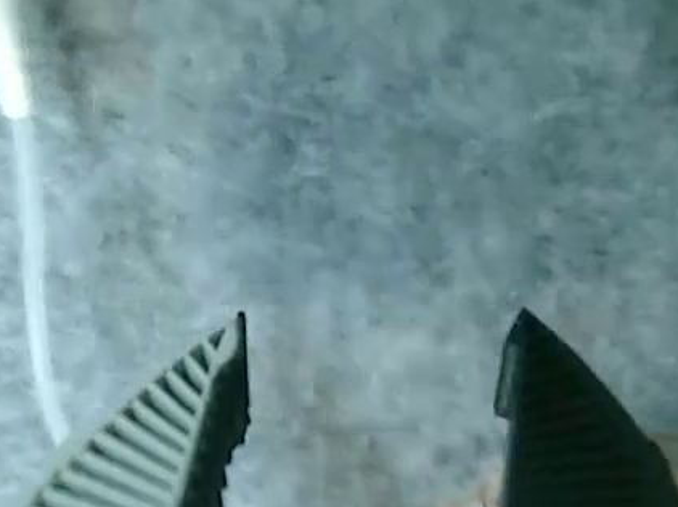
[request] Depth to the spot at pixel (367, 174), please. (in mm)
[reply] ~123 mm.
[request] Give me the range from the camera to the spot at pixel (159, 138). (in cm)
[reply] ~11.9 cm.
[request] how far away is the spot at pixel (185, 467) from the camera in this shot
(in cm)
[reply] ~9.4 cm.
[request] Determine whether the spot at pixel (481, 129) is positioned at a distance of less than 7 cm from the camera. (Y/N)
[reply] N.
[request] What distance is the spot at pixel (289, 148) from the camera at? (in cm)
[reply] ~12.1 cm.
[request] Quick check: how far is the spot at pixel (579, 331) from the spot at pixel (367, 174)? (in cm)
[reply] ~5.1 cm.
